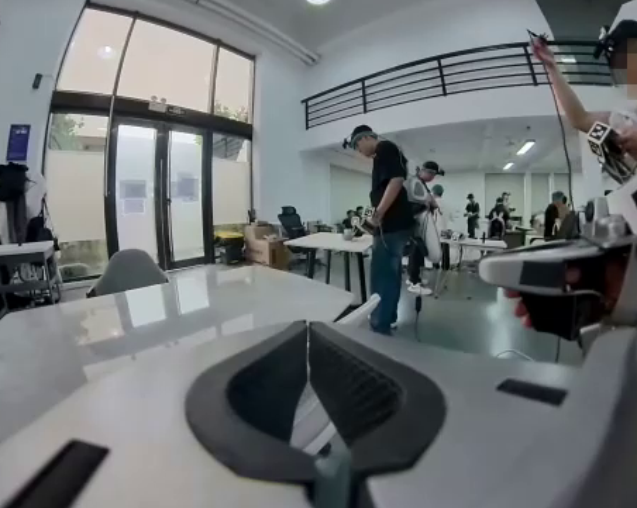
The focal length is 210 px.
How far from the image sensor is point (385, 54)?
119.12 inches

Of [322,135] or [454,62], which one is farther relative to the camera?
[322,135]

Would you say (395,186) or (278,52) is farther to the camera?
(278,52)

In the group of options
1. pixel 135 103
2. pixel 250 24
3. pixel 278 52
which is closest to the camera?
pixel 135 103

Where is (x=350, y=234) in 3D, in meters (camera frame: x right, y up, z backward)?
(0.277, 0.169, -1.846)

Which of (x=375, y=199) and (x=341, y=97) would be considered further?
(x=341, y=97)

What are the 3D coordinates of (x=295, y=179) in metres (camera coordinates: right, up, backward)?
(-0.525, 1.693, -4.606)

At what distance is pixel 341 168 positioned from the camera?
18.686 feet

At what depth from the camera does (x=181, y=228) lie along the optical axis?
3.184 metres

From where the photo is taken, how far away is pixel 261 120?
3.620m

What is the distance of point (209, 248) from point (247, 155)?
203.0cm

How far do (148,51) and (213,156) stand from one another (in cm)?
223.0

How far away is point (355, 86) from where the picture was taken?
11.625ft

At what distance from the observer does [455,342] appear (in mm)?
1575

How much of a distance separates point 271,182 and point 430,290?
344.3 centimetres

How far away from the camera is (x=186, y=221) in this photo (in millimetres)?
3238

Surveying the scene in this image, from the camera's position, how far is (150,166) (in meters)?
2.560

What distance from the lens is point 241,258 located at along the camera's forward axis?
12.978ft

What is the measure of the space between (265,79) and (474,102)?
3.997 metres

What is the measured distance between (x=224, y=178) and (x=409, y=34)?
4.670 metres

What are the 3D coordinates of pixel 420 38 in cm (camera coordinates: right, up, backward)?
(203.6, 393.5, -257.4)

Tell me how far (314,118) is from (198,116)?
8.585 ft

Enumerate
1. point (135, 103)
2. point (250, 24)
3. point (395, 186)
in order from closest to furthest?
point (395, 186) < point (135, 103) < point (250, 24)
